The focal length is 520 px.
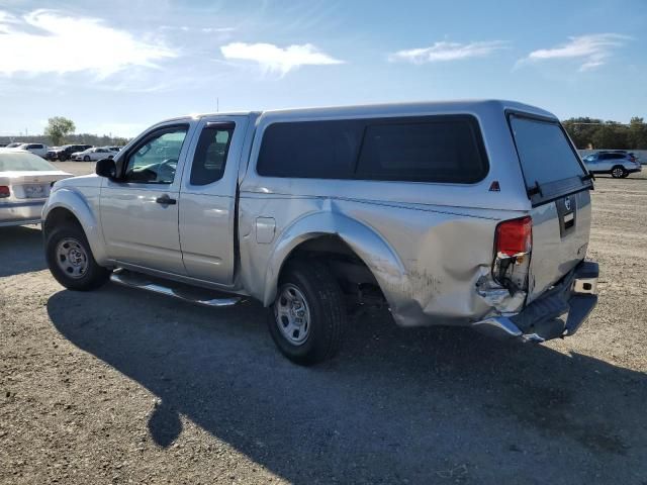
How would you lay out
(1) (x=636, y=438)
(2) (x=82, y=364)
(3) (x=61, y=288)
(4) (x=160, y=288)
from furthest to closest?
(3) (x=61, y=288) → (4) (x=160, y=288) → (2) (x=82, y=364) → (1) (x=636, y=438)

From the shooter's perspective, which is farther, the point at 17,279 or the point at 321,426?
the point at 17,279

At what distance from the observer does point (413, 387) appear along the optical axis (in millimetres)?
3859

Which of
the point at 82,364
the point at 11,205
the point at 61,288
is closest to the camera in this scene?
the point at 82,364

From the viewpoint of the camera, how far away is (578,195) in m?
4.05

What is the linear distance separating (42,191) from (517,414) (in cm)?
844

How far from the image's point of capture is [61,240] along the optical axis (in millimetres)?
6023

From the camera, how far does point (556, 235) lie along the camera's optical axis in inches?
142

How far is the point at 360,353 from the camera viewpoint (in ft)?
14.5

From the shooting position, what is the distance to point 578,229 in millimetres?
4039

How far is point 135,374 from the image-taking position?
4.03 meters

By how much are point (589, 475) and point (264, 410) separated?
1.98 m

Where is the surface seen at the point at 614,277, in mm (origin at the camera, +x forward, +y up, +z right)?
(6723, -451, 3756)

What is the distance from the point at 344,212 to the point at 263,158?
1.03m

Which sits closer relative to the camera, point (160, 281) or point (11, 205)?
point (160, 281)

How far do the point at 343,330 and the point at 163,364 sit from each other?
150 centimetres

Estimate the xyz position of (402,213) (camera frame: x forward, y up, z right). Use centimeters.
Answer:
(346, 19, 53)

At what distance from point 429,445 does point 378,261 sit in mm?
1204

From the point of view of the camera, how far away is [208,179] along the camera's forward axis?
4648mm

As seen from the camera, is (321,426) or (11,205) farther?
(11,205)

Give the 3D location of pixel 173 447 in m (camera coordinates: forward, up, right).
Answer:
(3.11, -1.22, -0.90)

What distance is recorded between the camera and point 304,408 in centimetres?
354

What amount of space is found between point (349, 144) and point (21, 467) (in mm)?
2903
